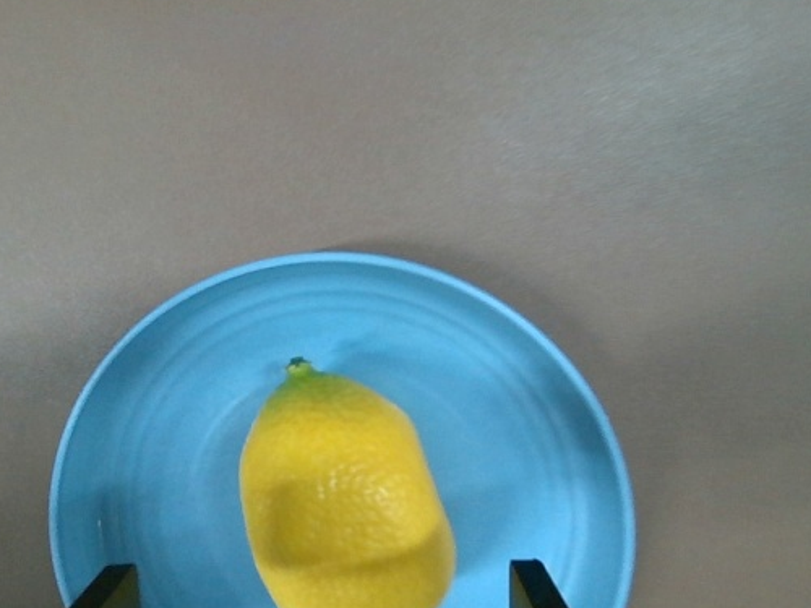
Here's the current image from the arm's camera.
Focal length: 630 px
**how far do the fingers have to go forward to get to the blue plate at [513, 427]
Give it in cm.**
5 centimeters.

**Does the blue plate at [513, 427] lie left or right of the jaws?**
Right.

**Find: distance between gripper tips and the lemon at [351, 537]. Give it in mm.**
11 millimeters.

